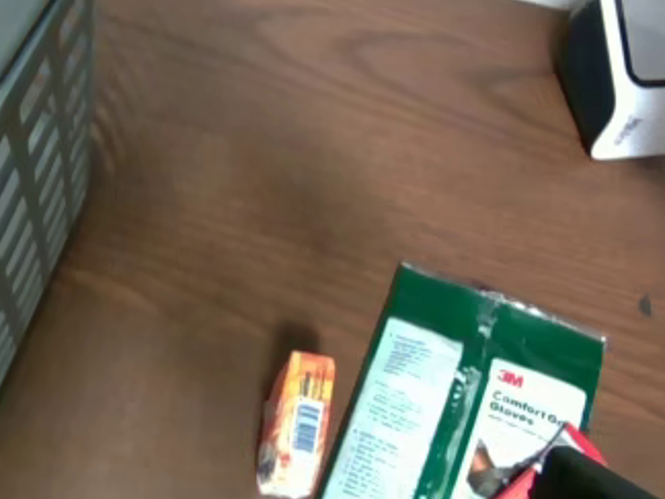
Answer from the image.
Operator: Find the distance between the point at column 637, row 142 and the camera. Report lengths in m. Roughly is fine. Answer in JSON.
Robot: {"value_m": 0.54}
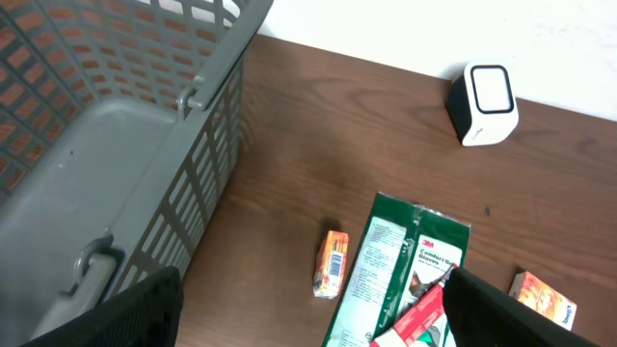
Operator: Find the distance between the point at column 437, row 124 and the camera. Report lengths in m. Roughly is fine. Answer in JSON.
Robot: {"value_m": 0.56}
